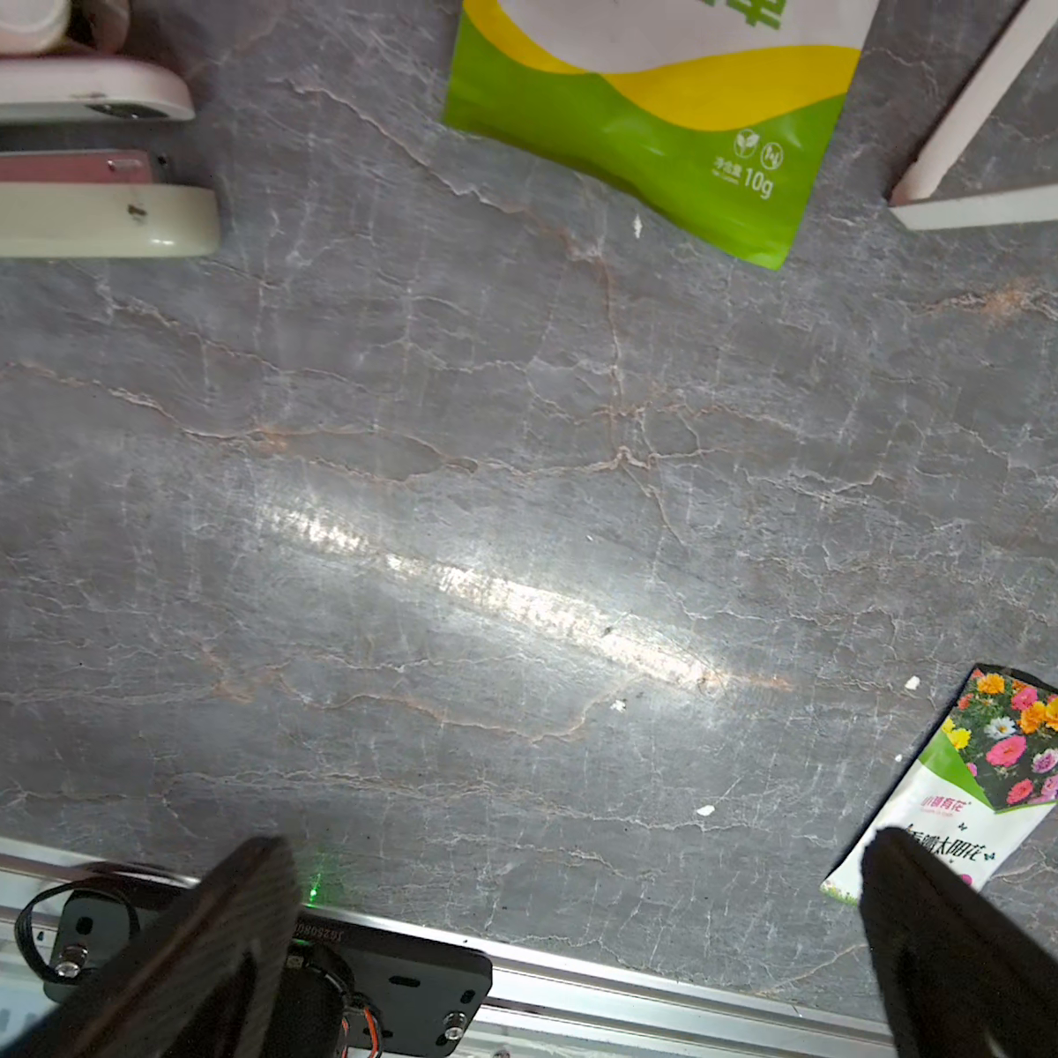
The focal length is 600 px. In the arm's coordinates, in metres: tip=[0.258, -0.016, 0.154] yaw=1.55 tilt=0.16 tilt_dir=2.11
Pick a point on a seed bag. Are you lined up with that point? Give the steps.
Seed bag: at (679, 97)
Spot straight below the gripper: (524, 516)
Error right in the picture ≈ 0.051 m
Error up in the picture ≈ 0.127 m
Picture right, in the arm's axes = (cos(yaw), sin(yaw)) = (cos(1.55), sin(1.55)) = (0.021, 1.000)
Picture up, in the arm's axes = (-sin(yaw), cos(yaw)) = (-1.000, 0.021)
Move = error right · picture right + error up · picture up = 0.051 · (0.021, 1.000) + 0.127 · (-1.000, 0.021) = (-0.126, 0.054) m
New position = tip + move = (0.258, -0.016) + (-0.126, 0.054) = (0.132, 0.038) m
Distance to move = √((-0.126)² + 0.054²) = 0.137 m
Lined up (within 0.02 m)? 0.137 ≥ 0.02, so no
